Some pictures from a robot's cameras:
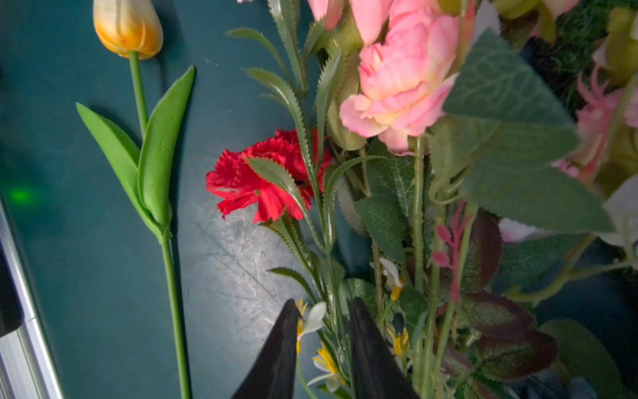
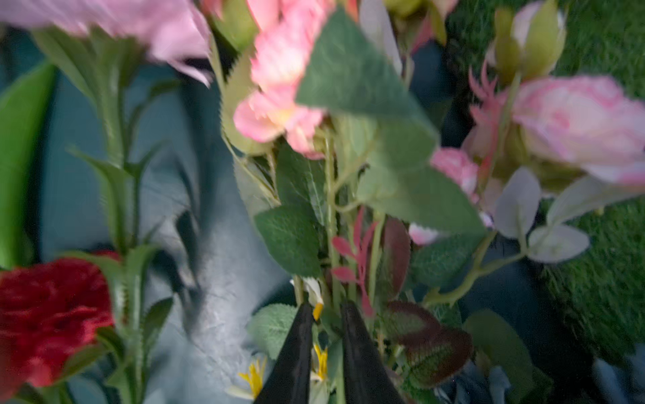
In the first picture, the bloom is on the left.
